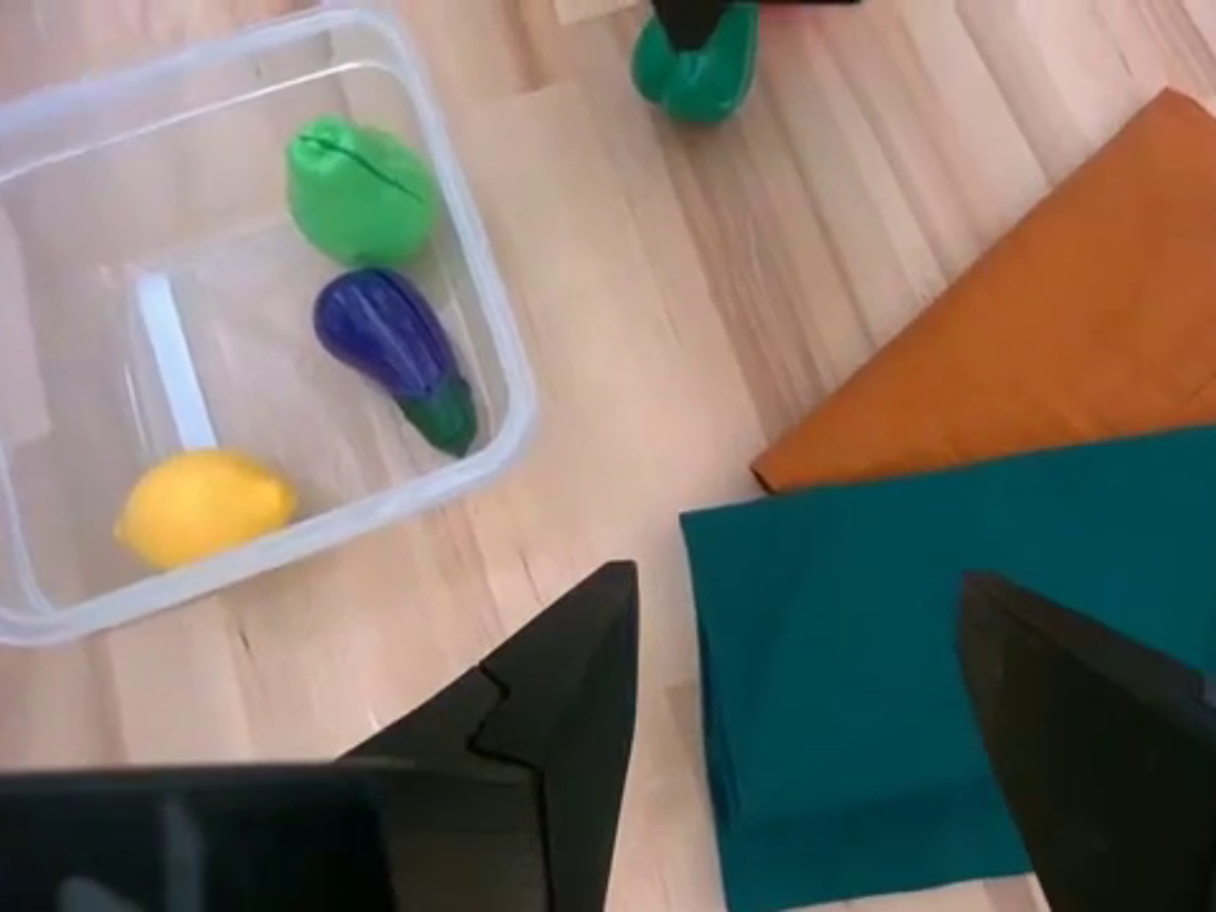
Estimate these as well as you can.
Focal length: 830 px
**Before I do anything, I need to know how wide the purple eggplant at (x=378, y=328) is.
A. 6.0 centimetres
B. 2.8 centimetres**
B

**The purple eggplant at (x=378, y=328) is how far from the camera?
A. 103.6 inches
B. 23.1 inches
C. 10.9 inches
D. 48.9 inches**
C

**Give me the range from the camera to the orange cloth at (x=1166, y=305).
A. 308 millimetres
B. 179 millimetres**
A

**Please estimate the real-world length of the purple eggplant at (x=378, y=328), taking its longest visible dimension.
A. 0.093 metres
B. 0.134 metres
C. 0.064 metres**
C

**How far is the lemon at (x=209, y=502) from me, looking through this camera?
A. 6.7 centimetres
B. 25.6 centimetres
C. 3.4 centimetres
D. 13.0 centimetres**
B

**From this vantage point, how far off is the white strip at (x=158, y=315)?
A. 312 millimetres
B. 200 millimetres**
A

